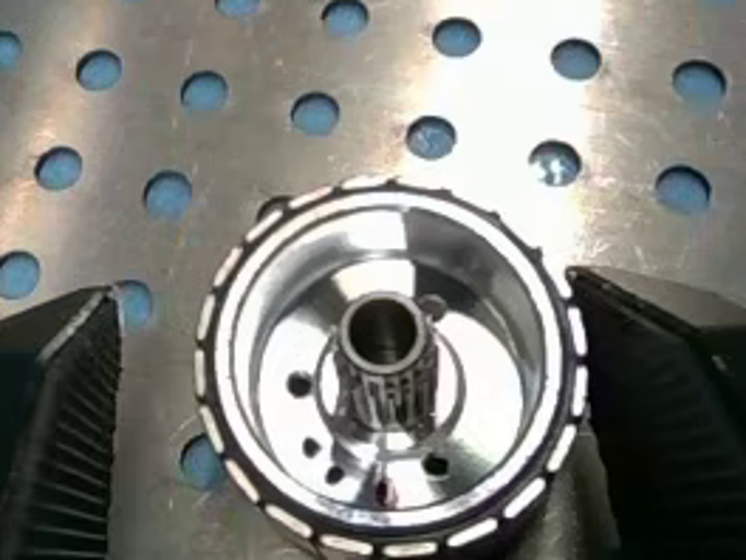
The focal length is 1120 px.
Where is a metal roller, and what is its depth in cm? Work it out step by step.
Pixel: (391, 374)
Opposite edges: (243, 244), (541, 505)
Apparent size = √((541 - 243)² + (505 - 244)²) = 396 px
Real size ≈ 3.6 cm
Distance = focal length · real size / apparent size = 1120 · 3.6 / 396 = 10.2 cm
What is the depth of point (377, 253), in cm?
10.8
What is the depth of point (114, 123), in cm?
14.7
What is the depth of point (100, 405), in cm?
10.4
